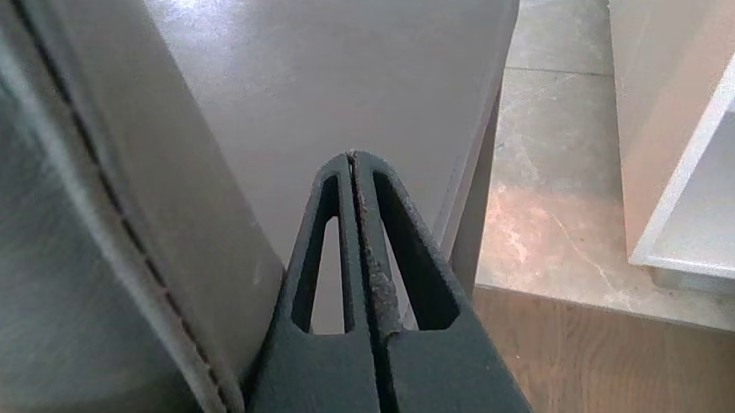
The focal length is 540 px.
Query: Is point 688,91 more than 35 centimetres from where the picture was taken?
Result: yes
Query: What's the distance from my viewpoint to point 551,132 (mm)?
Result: 1075 millimetres
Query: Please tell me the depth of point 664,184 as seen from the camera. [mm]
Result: 802 millimetres
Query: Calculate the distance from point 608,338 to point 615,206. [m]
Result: 0.247 metres
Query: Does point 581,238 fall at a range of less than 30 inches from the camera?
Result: no
